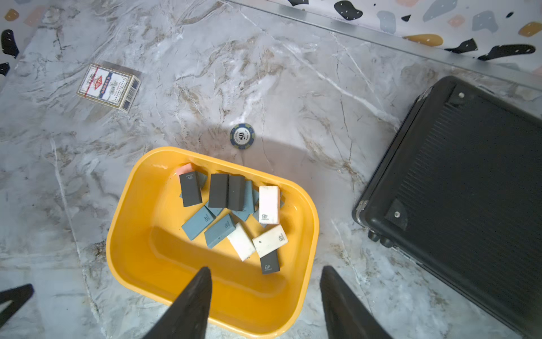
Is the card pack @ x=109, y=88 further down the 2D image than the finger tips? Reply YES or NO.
NO

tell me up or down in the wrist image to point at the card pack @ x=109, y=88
Up

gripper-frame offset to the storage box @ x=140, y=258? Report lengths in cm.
17.4 cm left, 13.0 cm down, 11.7 cm forward

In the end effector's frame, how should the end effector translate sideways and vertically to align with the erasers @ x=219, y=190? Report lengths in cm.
6.8 cm left, 5.5 cm down

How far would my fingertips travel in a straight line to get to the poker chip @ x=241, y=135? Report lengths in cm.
Roughly 23.6 cm

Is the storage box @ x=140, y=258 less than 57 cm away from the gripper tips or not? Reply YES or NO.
YES

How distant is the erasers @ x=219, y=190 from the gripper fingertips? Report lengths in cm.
Roughly 18.1 cm

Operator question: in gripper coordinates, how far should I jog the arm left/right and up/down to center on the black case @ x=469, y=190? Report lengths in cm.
22.3 cm right, 2.7 cm down

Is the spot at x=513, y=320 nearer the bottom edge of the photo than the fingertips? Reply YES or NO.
YES

